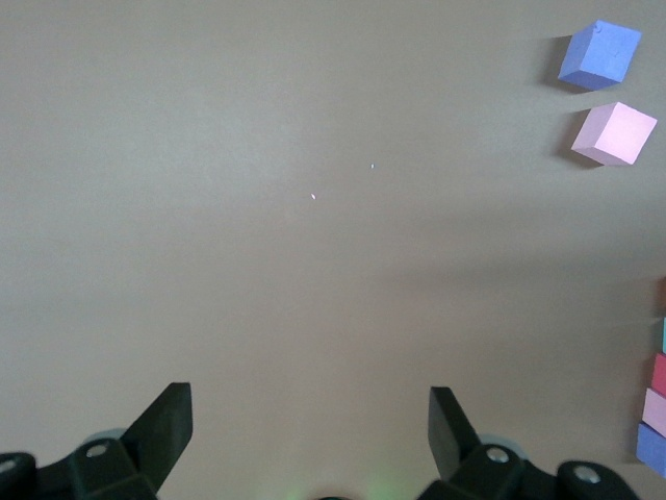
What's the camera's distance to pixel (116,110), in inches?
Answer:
23.6
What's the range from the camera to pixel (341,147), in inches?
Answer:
23.8
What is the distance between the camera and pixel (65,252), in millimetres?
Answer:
645
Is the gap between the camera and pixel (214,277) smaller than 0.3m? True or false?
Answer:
False
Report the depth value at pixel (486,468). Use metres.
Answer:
0.100
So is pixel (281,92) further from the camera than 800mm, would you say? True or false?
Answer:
False
